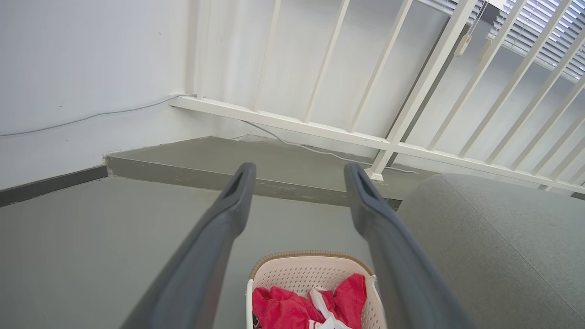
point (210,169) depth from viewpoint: 29.6 in
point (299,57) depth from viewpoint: 37.1 in
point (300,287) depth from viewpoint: 20.9 in
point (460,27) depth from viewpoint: 28.7 in
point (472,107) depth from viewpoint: 38.0 in
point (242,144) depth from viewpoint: 37.8 in
